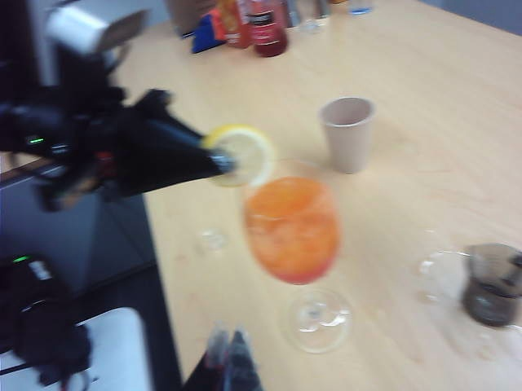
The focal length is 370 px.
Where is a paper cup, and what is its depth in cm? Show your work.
Pixel: (347, 116)
Edges: (346, 97), (346, 173)
Apparent size = 173 - 97 = 76 px
True size ≈ 10.9 cm
Distance = focal length · true size / apparent size = 370 · 10.9 / 76 = 53.1 cm
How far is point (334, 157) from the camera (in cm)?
54.5
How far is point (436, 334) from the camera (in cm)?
36.6
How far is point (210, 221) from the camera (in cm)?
54.3
